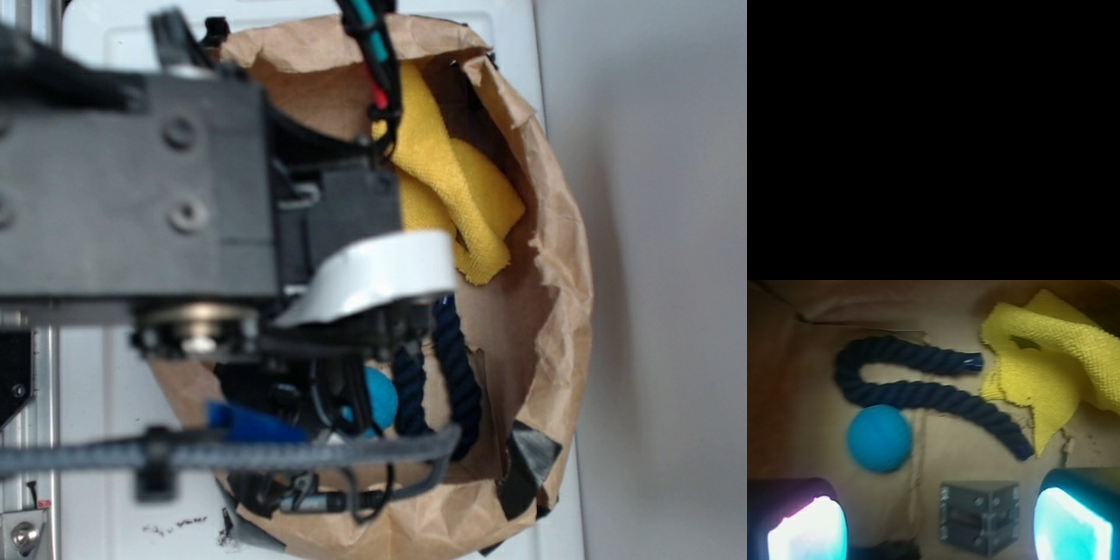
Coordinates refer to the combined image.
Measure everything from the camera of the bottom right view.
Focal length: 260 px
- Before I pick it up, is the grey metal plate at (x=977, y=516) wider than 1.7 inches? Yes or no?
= Yes.
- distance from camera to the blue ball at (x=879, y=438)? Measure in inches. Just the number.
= 7.5
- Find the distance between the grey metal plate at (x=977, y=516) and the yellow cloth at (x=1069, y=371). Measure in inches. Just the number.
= 5.3
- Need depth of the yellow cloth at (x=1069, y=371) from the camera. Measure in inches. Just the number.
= 8.0
